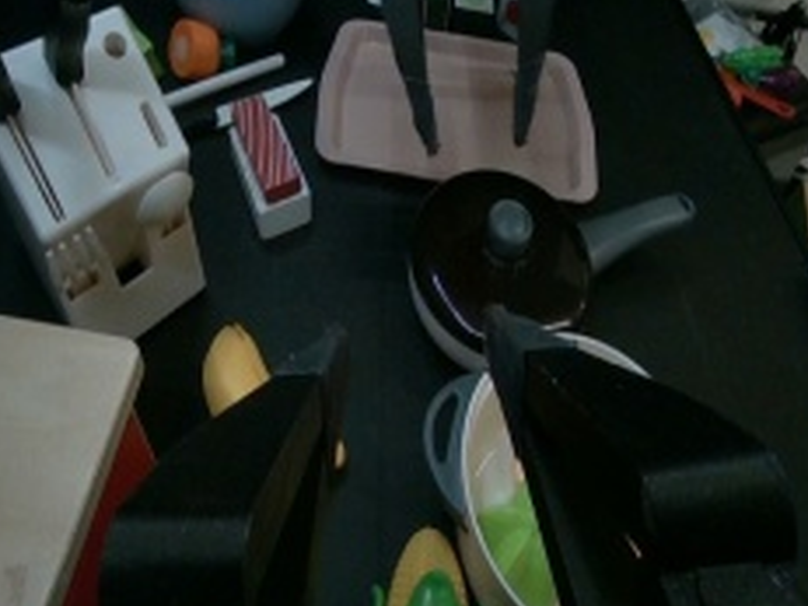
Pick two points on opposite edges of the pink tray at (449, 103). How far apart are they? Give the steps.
Physical size ≈ 21.8 cm
Edge pixels: (319, 87), (592, 130)
Size in the image = √((592 − 319)² + (130 − 87)²) = 276 px
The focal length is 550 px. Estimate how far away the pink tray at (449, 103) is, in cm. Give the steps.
Depth = focal length × physical size / size in the image = 550 × 21.8 / 276 = 43.4 cm
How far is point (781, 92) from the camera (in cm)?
80.1
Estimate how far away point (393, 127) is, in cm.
42.6
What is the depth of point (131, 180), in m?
0.240
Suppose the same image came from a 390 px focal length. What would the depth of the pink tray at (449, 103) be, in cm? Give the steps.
Depth = focal length × physical size / size in the image = 390 × 21.8 / 276 = 30.8 cm
